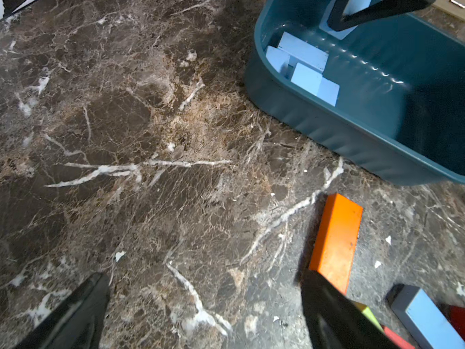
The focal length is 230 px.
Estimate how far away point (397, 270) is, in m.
0.223
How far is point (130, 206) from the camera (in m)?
0.205
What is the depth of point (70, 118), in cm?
22.3
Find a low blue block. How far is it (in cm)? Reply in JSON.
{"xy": [442, 343], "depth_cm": 19.5}
